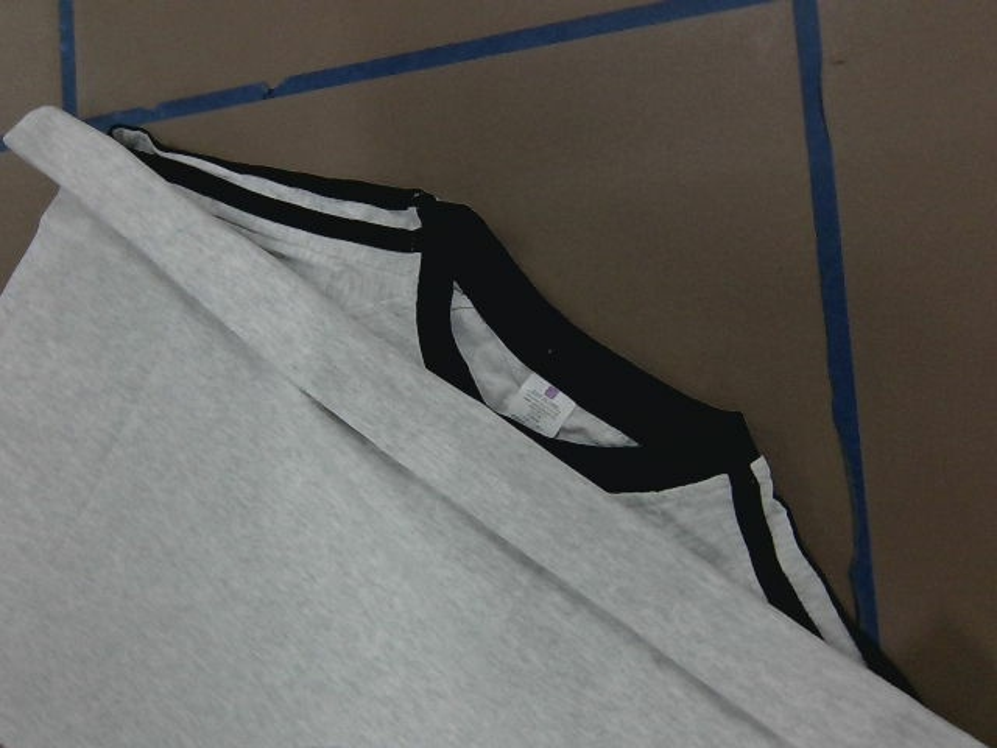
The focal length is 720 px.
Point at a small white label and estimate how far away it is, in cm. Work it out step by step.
Position in the image: (538, 405)
Edge pixels: (519, 392), (562, 423)
Size in the image = sqrt((562 - 519)**2 + (423 - 392)**2) = 53 px
Actual size ~ 2.5 cm
Distance = focal length * actual size / size in the image = 720 * 2.5 / 53 = 34.0 cm
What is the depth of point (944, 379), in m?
0.299
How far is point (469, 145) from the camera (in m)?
0.350
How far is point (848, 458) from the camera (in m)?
0.305
